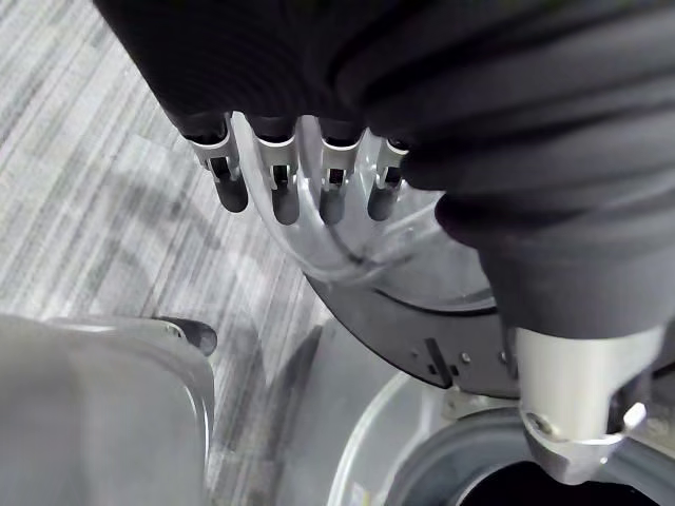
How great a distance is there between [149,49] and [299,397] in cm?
61.2

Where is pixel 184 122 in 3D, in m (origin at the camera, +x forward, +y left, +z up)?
(0.102, 0.051, 0.045)

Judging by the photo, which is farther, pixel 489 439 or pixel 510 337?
pixel 489 439

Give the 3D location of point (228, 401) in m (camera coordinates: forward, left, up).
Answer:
(0.545, 0.198, -0.232)

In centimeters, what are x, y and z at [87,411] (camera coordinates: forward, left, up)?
(18.1, 14.6, -8.3)

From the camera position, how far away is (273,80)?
66 mm

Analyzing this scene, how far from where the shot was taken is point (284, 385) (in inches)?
23.27

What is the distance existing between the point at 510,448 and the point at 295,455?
1.351 feet

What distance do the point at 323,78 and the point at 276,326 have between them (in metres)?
0.581

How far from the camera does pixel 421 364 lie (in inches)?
11.81

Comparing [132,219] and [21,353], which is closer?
[21,353]

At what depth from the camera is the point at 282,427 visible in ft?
1.881

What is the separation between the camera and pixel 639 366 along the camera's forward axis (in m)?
0.069

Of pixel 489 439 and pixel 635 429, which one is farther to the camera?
pixel 489 439

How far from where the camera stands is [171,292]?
53.4cm

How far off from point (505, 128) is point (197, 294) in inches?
22.86

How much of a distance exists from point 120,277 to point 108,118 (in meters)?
0.274

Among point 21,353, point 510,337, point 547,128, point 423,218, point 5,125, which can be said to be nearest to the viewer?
point 547,128

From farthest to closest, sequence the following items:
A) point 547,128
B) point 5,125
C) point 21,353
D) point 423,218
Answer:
1. point 5,125
2. point 423,218
3. point 21,353
4. point 547,128

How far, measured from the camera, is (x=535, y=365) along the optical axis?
75 millimetres

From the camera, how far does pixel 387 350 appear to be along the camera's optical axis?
353mm

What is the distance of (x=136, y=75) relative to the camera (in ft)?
1.889

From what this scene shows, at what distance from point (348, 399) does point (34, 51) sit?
748mm
